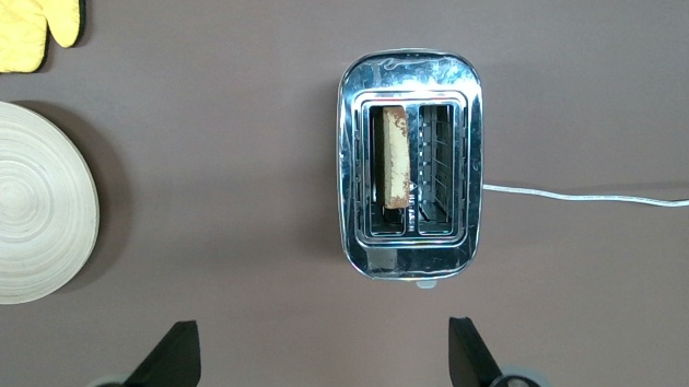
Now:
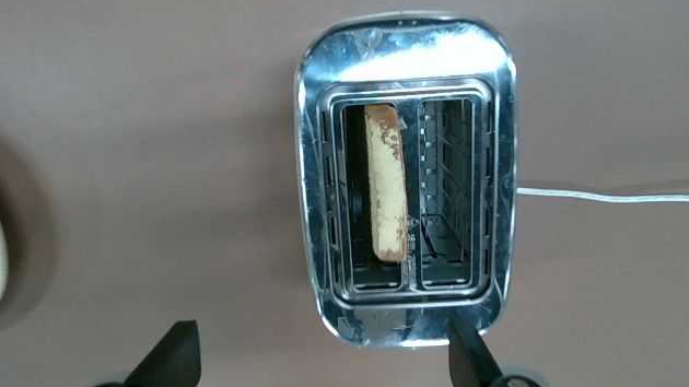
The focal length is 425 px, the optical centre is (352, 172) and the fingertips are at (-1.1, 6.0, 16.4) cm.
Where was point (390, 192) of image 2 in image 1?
[399, 156]
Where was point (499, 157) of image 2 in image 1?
[471, 144]
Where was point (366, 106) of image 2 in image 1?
[385, 106]
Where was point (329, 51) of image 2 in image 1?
[363, 71]
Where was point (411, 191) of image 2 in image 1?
[413, 164]
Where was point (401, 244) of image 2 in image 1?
[406, 192]
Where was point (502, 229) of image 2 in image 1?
[473, 192]
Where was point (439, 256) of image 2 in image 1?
[430, 220]
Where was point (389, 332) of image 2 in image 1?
[395, 266]
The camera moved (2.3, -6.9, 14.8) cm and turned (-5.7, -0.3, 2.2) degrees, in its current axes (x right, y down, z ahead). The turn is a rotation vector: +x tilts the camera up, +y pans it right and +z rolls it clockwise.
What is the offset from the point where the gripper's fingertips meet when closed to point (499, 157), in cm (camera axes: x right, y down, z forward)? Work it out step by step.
Same point in image 1: (471, 144)
Lens distortion: small
Corrected for the turn = (471, 144) rotated by (5.7, 0.3, -2.2) degrees = (473, 96)
Disparity in y = 96 - 157 = -61 px
Pixels from centre = 96 - 172 = -76 px
Depth = (focal length · move down - pixels from centre · move ahead) / disparity = (425 · (-6.9) - (-76) · 14.8) / (-61) = (-2932.5 - (-1124.8)) / (-61) = -1807.7 / (-61) = 29.6 cm
Right of the camera = (x - centre x) · depth / focal length = (499 - 352) · 29.6 / 425 = 10.2 cm
Down from the camera = (y - centre y) · depth / focal length = (157 - 172) · 29.6 / 425 = -1.0 cm
Offset = (right, down, depth) - fingertips = (10.2, -1.0, 29.6) - (-1.1, 6.0, 16.4) = (11.3, -7.0, 13.2) cm
Would the fingertips close on that exact spot? no
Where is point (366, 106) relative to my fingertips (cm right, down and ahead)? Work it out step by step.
Same point in image 1: (385, 106)
Lens distortion: small
Corrected for the turn = (385, 106) rotated by (5.7, 0.3, -2.2) degrees = (385, 61)
Disparity in y = 61 - 106 = -45 px
Pixels from centre = 61 - 172 = -111 px
Depth = (focal length · move down - pixels from centre · move ahead) / disparity = (425 · (-6.9) - (-111) · 14.8) / (-45) = (-2932.5 - (-1642.8)) / (-45) = -1289.7 / (-45) = 28.7 cm
Right of the camera = (x - centre x) · depth / focal length = (366 - 352) · 28.7 / 425 = 0.9 cm
Down from the camera = (y - centre y) · depth / focal length = (106 - 172) · 28.7 / 425 = -4.5 cm
Offset = (right, down, depth) - fingertips = (0.9, -4.5, 28.7) - (-1.1, 6.0, 16.4) = (2.0, -10.5, 12.3) cm
Would the fingertips close on that exact spot? no
